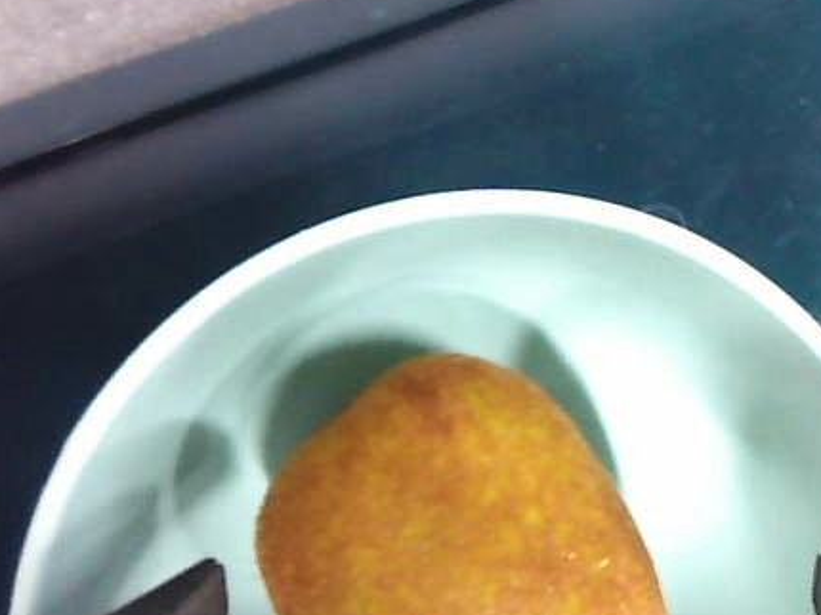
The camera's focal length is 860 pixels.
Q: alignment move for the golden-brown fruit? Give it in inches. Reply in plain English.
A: You'd go 0.4 inches to the left and 0.1 inches up.
